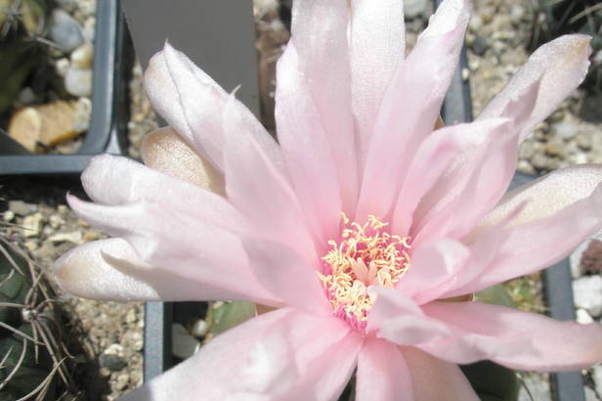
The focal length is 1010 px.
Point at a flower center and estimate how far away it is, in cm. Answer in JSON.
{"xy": [363, 267], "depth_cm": 12.0}
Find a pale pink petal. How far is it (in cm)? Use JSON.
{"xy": [236, 393], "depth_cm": 9.6}
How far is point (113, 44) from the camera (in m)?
0.177
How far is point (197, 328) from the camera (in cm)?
16.1
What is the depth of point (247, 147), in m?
0.099
